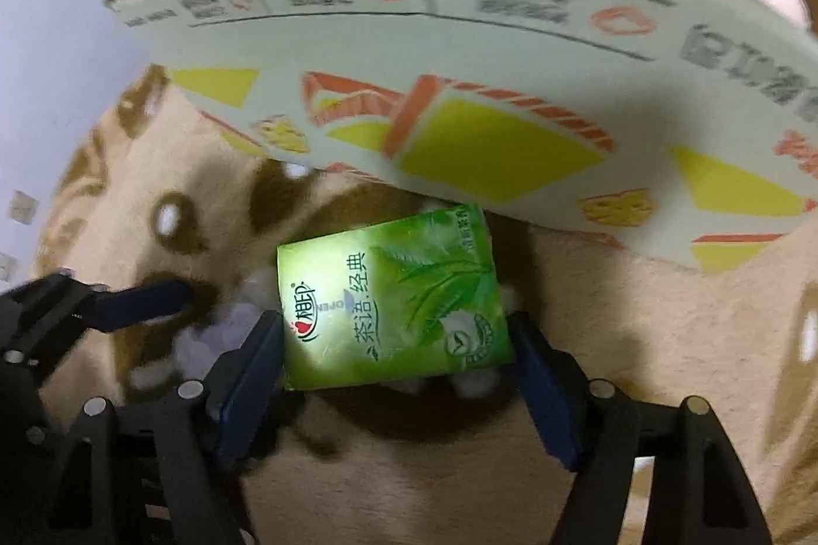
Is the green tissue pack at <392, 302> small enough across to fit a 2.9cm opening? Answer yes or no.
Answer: no
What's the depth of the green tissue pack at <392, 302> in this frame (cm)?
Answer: 10.5cm
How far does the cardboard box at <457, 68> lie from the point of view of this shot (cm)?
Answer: 7.1cm
